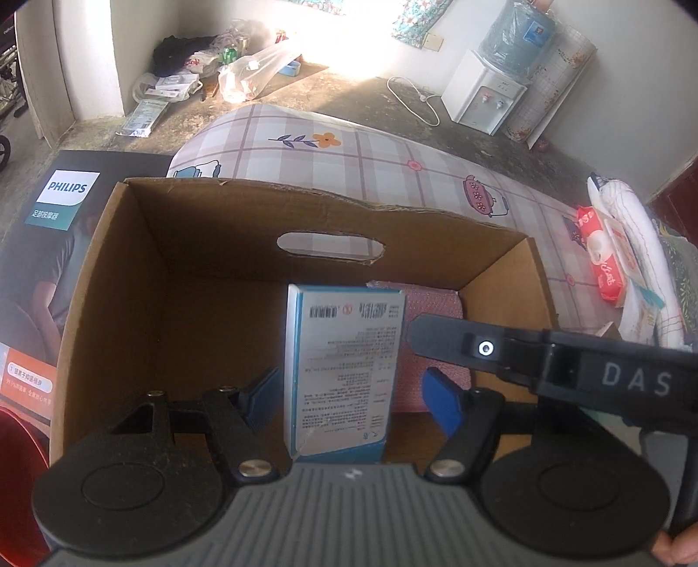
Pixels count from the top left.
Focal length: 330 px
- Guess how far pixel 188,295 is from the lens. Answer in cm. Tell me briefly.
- Approximately 25.3 cm.
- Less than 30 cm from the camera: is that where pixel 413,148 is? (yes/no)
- No.
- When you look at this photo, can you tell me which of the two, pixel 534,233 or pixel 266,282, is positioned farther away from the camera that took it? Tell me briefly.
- That would be pixel 534,233.
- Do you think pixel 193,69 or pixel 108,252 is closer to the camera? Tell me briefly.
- Pretty sure it's pixel 108,252.
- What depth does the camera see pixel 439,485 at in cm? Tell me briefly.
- 5.6 cm.
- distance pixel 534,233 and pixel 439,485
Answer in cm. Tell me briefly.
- Just about 46.4 cm.
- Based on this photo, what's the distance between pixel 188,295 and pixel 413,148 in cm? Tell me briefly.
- Just about 35.7 cm.
